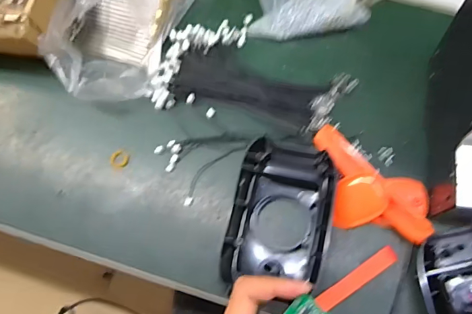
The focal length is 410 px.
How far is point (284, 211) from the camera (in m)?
0.385
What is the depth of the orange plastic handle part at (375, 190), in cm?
41.0
